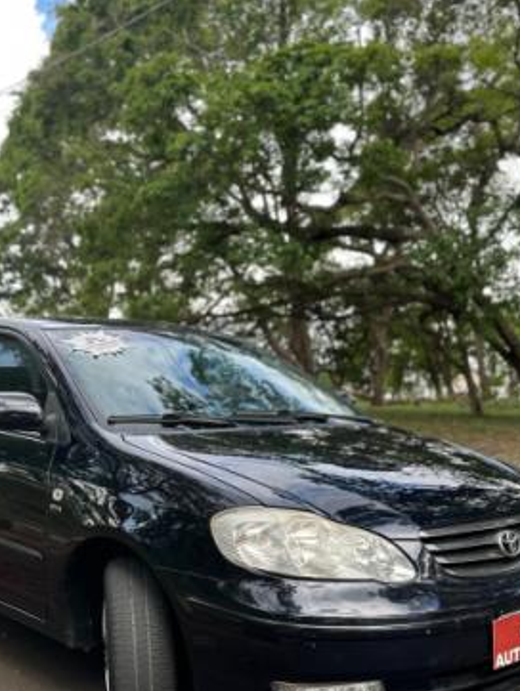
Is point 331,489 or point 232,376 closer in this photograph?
point 331,489

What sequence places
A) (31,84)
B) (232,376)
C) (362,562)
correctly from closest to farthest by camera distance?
(362,562) < (232,376) < (31,84)

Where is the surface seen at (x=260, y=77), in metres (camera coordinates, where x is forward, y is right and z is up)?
(17.52, 0.00, 4.94)

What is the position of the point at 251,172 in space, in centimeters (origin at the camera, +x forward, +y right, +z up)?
(1871, -18, 343)

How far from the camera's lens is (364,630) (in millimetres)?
2584

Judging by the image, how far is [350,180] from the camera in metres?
20.8

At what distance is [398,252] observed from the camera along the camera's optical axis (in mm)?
21382

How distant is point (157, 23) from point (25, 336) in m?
19.7

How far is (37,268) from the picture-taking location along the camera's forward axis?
90.9ft

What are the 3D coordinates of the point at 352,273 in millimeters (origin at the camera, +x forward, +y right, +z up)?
(21357, 2124, 1620)

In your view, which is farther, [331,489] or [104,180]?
[104,180]

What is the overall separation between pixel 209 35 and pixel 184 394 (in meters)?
19.7

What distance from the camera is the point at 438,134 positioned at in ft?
74.2

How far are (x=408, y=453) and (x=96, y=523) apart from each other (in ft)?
3.96

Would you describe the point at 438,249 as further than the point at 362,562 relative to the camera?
Yes

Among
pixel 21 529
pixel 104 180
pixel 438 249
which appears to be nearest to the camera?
pixel 21 529

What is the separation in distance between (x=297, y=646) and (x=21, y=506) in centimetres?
141

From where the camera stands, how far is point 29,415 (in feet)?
11.4

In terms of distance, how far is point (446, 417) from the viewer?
24333mm

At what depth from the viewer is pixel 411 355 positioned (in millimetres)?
48680

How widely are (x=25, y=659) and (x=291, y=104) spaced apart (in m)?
14.3

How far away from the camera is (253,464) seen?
3023mm

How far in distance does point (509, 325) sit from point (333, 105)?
25.1 feet
